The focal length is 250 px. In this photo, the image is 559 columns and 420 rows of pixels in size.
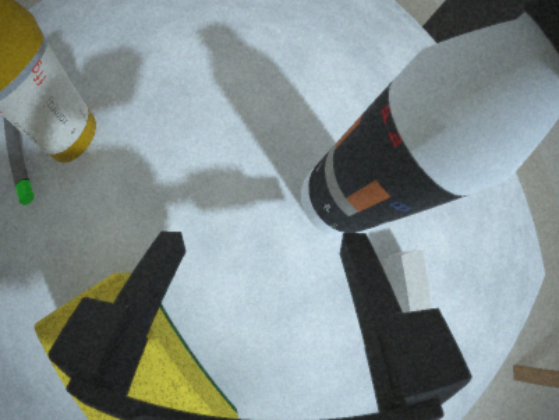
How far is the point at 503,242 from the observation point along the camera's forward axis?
0.206 metres

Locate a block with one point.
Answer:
(409, 279)

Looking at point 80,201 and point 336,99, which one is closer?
point 80,201

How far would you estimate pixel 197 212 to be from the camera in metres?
0.142

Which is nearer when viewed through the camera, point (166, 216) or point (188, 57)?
point (166, 216)

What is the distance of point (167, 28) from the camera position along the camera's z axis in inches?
6.75

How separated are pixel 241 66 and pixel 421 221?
0.630 feet

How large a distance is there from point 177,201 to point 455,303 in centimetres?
23.5

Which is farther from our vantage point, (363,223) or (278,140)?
(278,140)

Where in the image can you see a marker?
(17, 163)

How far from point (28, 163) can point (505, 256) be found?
477 millimetres

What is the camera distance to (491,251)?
0.641ft

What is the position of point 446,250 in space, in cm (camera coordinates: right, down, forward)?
(14.5, 3.4, 17.8)

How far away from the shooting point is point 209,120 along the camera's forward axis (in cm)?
15.8

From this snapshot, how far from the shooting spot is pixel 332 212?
4.97 inches

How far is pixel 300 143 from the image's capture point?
0.552 feet

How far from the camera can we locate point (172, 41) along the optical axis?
169mm

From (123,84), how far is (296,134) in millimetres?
143

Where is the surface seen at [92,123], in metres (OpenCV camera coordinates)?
(-0.131, -0.062, 0.132)

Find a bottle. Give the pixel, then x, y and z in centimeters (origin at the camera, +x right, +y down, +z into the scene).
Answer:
(459, 116), at (4.4, -2.4, 4.7)
